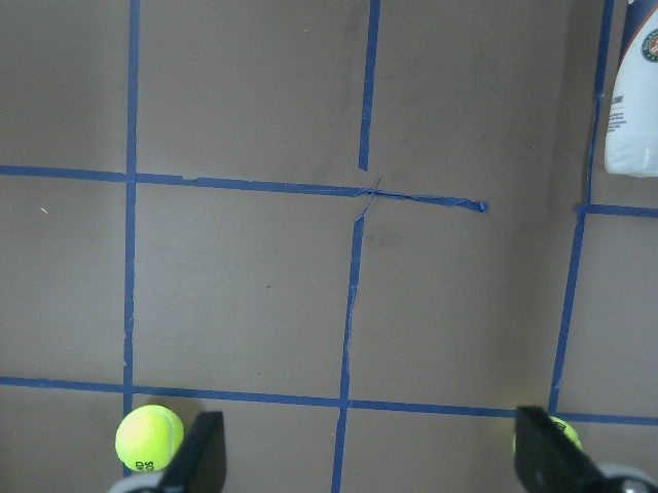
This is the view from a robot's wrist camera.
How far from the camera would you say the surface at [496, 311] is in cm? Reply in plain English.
The surface at [496, 311] appears at a camera distance of 52.5 centimeters.

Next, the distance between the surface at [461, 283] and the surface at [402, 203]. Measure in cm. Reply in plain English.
The 3D distance between the surface at [461, 283] and the surface at [402, 203] comes to 10.9 centimeters.

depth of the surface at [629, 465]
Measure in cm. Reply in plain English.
In camera coordinates, the surface at [629, 465] has a depth of 55.3 centimeters.

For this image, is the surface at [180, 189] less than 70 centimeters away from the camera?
yep

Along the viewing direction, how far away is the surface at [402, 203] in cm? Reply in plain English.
The distance between the camera and the surface at [402, 203] comes out to 50.7 centimeters.

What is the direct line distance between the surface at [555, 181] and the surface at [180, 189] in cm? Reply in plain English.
The real-world distance between the surface at [555, 181] and the surface at [180, 189] is approximately 39.7 centimeters.

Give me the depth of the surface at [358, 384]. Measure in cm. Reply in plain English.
Along the camera's viewing axis, the surface at [358, 384] is 53.8 centimeters out.

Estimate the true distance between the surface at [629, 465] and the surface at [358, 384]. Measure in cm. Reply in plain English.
Measured point to point, the surface at [629, 465] and the surface at [358, 384] are 33.4 centimeters apart.

